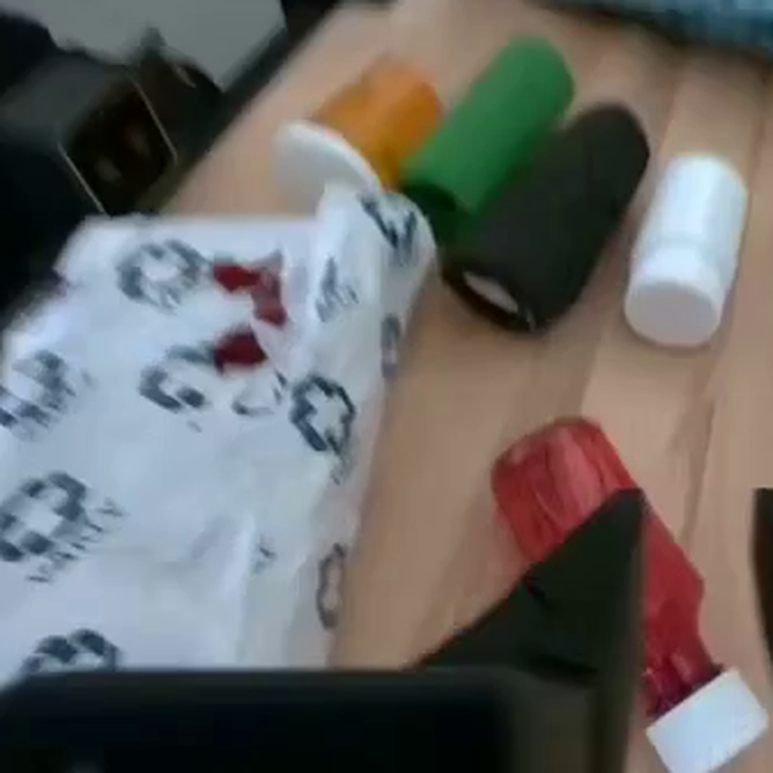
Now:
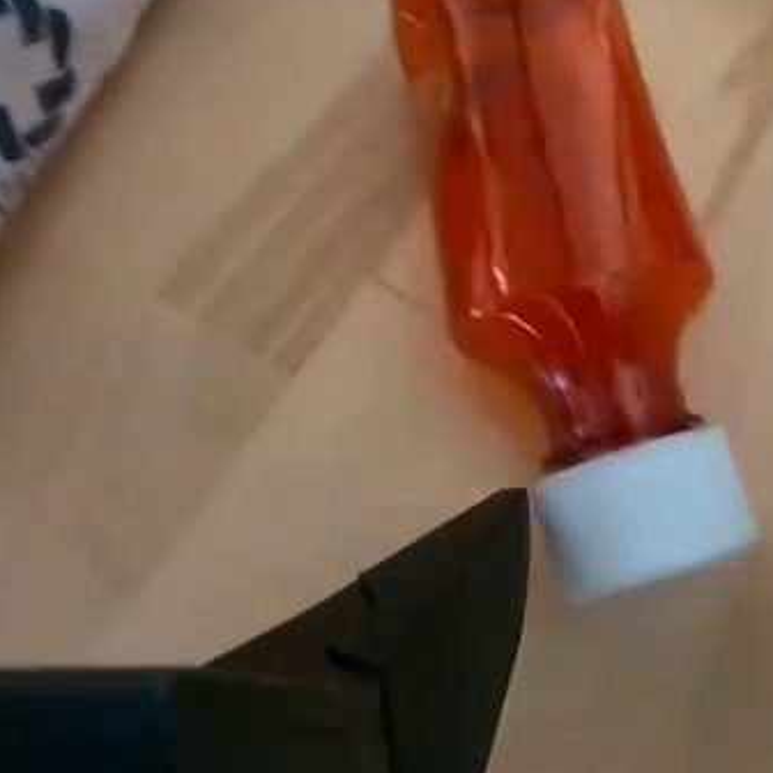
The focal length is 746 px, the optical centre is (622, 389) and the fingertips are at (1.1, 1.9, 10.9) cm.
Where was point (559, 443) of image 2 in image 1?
[654, 701]
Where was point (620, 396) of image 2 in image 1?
[676, 669]
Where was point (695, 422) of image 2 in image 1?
[720, 668]
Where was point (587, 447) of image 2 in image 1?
[669, 699]
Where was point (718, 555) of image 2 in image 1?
[746, 745]
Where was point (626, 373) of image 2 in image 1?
[683, 657]
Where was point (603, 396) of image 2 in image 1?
[668, 672]
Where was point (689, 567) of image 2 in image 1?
[731, 757]
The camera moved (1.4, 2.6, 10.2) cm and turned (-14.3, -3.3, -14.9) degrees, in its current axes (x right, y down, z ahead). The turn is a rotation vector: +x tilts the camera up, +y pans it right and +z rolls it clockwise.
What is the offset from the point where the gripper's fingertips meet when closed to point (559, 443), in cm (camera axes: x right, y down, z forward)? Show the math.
Same point in image 1: (654, 701)
Lens distortion: small
Corrected for the turn = (654, 701) rotated by (14.3, 3.3, 14.9) degrees = (640, 504)
Shift in x = 640 − 559 = 81 px
Pixels from centre = 640 − 622 = 18 px
Depth = (focal length × move right − pixels from centre × move ahead) / shift = (746 × 1.4 − 18 × 10.2) / 81 = (1044.4 − 183.6) / 81 = 860.8 / 81 = 10.6 cm
Right of the camera = (x − centre x) × depth / focal length = (559 − 622) × 10.6 / 746 = -0.9 cm
Down from the camera = (y − centre y) × depth / focal length = (443 − 389) × 10.6 / 746 = 0.8 cm
From the fingertips = (right, down, depth) − fingertips = (-0.9, 0.8, 10.6) − (1.1, 1.9, 10.9) = (-2.0, -1.1, -0.3) cm
Between the fingers? maybe
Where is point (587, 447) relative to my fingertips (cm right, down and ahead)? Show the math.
Same point in image 1: (669, 699)
Lens distortion: small
Corrected for the turn = (669, 699) rotated by (14.3, 3.3, 14.9) degrees = (654, 507)
Shift in x = 654 − 587 = 67 px
Pixels from centre = 654 − 622 = 32 px
Depth = (focal length × move right − pixels from centre × move ahead) / shift = (746 × 1.4 − 32 × 10.2) / 67 = (1044.4 − 326.4) / 67 = 718 / 67 = 10.7 cm
Right of the camera = (x − centre x) × depth / focal length = (587 − 622) × 10.7 / 746 = -0.5 cm
Down from the camera = (y − centre y) × depth / focal length = (447 − 389) × 10.7 / 746 = 0.8 cm
From the fingertips = (right, down, depth) − fingertips = (-0.5, 0.8, 10.7) − (1.1, 1.9, 10.9) = (-1.6, -1.1, -0.2) cm
Between the fingers? maybe
